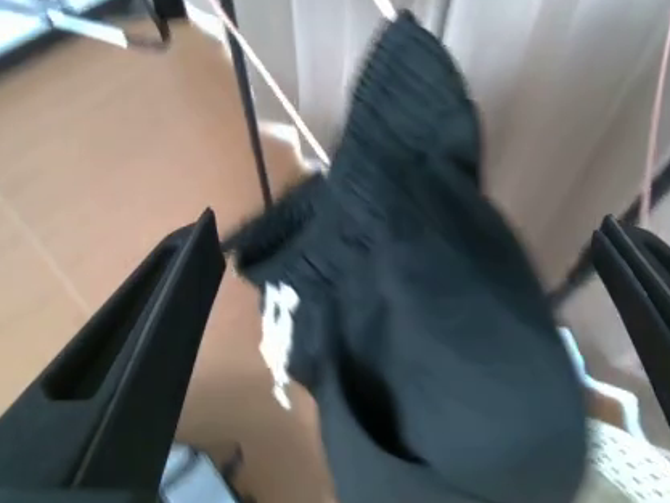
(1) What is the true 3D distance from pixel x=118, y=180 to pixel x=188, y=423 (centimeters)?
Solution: The distance of pixel x=118, y=180 from pixel x=188, y=423 is about 72.2cm.
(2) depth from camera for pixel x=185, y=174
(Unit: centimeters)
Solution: The z-distance from the camera to pixel x=185, y=174 is 152.4cm.
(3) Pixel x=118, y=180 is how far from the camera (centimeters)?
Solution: Pixel x=118, y=180 sits 151.7cm from the camera.
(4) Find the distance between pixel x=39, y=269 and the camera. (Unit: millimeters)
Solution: In this image, the depth of pixel x=39, y=269 is roughly 1399mm.
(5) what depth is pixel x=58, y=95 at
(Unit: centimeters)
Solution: Pixel x=58, y=95 appears at a camera distance of 166.2cm.
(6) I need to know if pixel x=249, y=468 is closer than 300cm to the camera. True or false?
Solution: true
